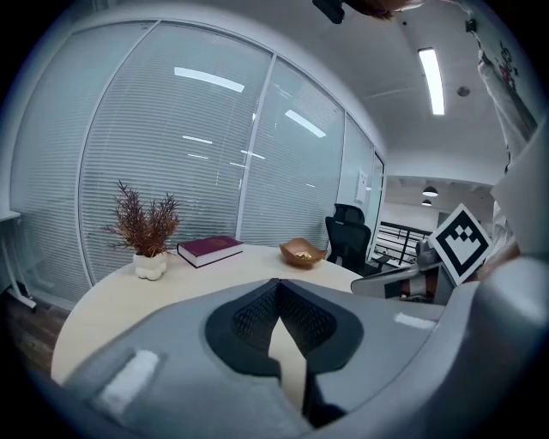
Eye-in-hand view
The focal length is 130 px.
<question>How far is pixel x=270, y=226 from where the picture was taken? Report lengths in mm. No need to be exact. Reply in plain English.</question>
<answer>The camera sees pixel x=270, y=226 at a depth of 1003 millimeters.</answer>
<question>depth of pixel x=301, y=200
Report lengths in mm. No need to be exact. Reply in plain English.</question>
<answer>From where the picture was taken, pixel x=301, y=200 is about 1128 millimeters away.</answer>
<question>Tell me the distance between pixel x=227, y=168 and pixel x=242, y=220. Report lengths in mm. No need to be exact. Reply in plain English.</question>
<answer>From pixel x=227, y=168 to pixel x=242, y=220 it is 358 millimeters.</answer>
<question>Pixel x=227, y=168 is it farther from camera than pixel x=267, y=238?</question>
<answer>no</answer>
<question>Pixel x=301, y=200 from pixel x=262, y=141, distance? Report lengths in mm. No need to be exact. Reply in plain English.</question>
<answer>The segment joining pixel x=301, y=200 and pixel x=262, y=141 has a length of 579 millimeters.</answer>
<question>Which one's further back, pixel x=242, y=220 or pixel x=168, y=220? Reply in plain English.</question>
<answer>Of the two, pixel x=242, y=220 and pixel x=168, y=220, the farther is pixel x=242, y=220.</answer>
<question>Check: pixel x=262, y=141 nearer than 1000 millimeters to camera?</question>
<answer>yes</answer>
